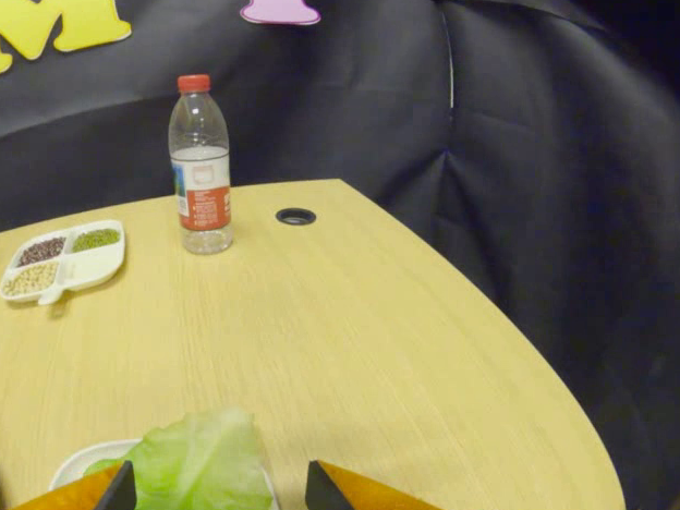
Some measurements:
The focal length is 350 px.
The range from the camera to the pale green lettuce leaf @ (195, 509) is 11.6 centimeters.
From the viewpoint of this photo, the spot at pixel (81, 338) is 24.3 centimeters away.
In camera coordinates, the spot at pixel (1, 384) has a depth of 17.1 centimeters.
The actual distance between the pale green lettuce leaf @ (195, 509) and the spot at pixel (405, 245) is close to 43.3 centimeters.
